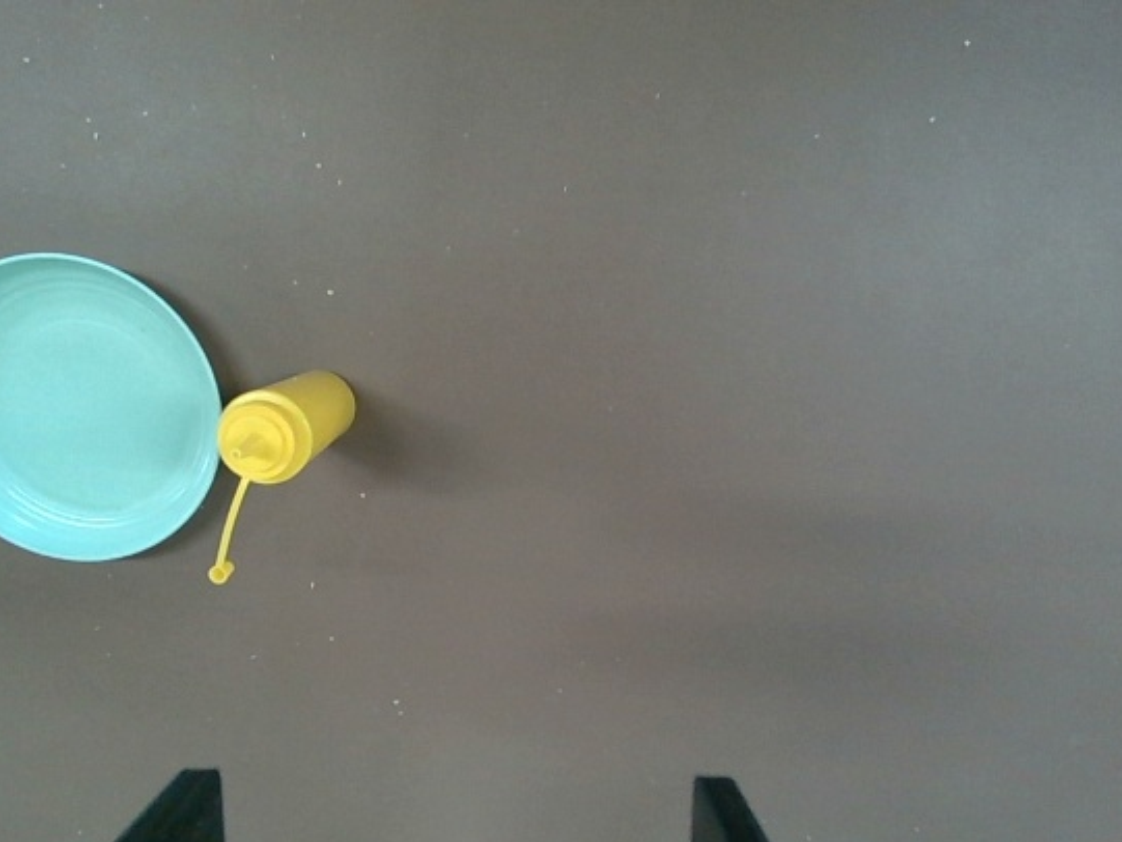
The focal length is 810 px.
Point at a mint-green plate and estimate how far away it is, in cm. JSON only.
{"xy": [63, 393], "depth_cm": 52.6}
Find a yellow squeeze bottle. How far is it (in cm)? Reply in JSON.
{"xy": [285, 424], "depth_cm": 38.8}
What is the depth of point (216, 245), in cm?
50.9
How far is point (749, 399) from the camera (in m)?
0.536
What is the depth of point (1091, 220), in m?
0.510
